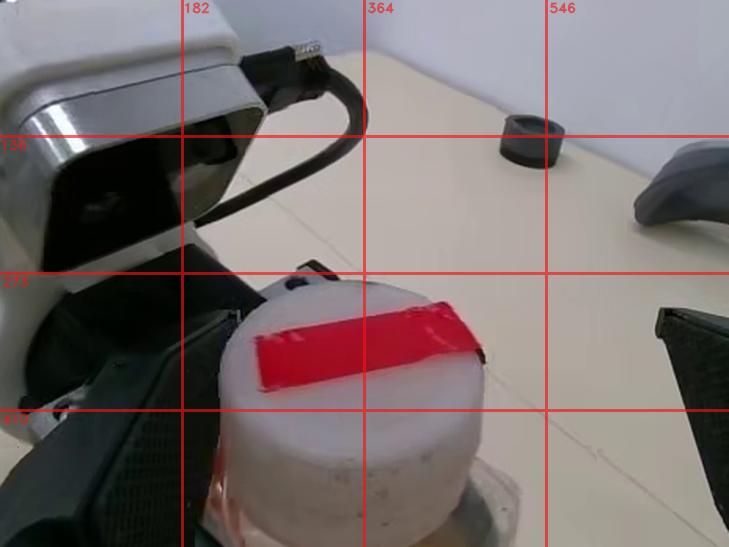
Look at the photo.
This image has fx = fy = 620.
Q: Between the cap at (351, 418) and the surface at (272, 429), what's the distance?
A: 0.4 in
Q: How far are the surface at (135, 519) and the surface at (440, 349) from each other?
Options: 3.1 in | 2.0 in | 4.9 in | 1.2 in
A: 2.0 in
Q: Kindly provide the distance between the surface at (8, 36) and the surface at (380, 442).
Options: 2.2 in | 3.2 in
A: 3.2 in
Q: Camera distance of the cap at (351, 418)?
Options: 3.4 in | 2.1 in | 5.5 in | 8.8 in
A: 3.4 in
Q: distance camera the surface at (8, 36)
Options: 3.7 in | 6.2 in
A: 3.7 in
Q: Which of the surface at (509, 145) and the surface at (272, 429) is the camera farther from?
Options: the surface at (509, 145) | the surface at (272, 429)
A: the surface at (509, 145)
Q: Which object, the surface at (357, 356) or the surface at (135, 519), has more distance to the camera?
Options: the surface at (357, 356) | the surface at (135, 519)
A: the surface at (357, 356)
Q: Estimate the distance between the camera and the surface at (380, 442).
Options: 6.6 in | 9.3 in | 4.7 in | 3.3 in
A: 3.3 in
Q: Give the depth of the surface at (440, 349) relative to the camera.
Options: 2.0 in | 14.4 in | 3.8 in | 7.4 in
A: 3.8 in
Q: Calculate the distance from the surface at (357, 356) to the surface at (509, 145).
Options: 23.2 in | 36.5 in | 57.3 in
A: 23.2 in
